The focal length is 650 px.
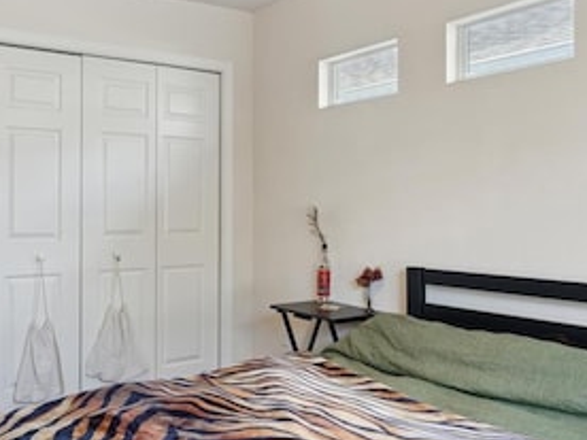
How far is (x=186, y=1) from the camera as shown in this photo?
408 cm

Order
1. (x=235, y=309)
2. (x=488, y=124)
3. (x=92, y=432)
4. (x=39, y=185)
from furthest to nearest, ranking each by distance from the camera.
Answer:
(x=235, y=309), (x=39, y=185), (x=488, y=124), (x=92, y=432)

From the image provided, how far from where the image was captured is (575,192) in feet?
8.54

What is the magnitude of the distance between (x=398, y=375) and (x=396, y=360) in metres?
0.06

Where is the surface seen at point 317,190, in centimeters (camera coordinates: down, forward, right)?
(-17, 381, 13)

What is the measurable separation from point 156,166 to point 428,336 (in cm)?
216

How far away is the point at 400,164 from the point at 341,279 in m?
0.73

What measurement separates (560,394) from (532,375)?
0.38 ft

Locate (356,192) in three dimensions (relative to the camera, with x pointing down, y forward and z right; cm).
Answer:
(-15, 355, 33)

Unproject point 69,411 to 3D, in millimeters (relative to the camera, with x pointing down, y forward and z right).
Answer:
(566, 1859, -666)

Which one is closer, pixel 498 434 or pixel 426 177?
pixel 498 434

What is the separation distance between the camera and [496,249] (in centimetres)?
286

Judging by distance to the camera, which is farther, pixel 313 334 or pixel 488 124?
pixel 313 334

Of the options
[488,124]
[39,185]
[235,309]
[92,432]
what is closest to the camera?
[92,432]

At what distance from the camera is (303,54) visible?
156 inches

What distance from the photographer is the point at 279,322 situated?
4.08 m

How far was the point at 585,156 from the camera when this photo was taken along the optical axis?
2.58 metres

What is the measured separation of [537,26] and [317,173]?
1.43 meters

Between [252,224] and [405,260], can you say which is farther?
[252,224]

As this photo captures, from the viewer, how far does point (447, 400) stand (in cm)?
223

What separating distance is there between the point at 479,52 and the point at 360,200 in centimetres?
94

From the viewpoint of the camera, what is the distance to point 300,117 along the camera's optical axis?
3963 millimetres

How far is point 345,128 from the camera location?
3.63 meters
